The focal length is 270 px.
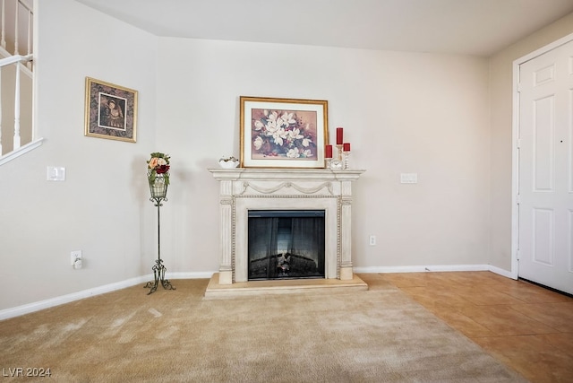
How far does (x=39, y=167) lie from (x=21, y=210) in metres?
0.37

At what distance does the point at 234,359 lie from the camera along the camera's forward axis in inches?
63.1

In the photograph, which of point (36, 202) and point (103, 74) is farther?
point (103, 74)

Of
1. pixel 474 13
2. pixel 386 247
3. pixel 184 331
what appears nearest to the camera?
pixel 184 331

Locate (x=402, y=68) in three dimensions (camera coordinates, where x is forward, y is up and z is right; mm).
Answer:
(3373, 1520, 1437)

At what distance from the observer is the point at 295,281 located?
2820mm

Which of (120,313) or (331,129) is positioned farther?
(331,129)

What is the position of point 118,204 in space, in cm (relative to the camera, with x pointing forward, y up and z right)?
(278, -14, -171)

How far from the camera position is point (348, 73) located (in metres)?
3.29

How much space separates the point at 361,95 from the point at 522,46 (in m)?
1.83

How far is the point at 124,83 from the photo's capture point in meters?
2.82

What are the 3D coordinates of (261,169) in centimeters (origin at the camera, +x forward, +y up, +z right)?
(288, 24, -26)

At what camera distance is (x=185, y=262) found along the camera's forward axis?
3105 mm

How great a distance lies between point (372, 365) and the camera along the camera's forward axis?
60.8 inches

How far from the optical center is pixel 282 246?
2.97m

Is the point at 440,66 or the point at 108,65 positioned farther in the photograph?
the point at 440,66

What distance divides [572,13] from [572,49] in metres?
0.34

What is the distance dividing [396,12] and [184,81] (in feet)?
7.53

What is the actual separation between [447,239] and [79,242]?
4052 millimetres

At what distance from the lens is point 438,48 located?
3.29 metres

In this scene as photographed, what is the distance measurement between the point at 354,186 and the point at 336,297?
134 centimetres

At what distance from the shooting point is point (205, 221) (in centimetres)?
313

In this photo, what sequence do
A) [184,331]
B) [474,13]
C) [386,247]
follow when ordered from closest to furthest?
[184,331] < [474,13] < [386,247]
